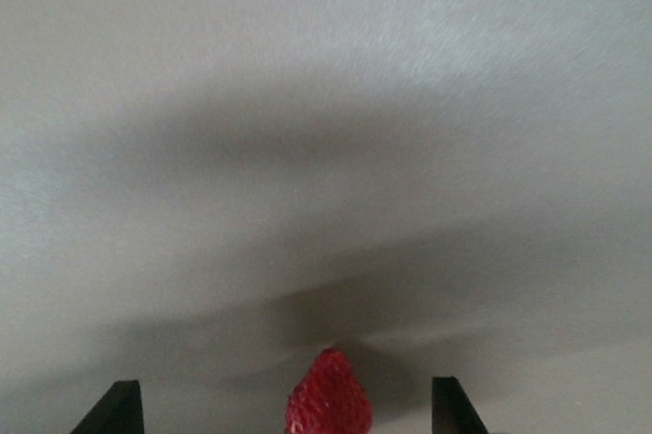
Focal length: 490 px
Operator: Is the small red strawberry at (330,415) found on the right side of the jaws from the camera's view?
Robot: yes
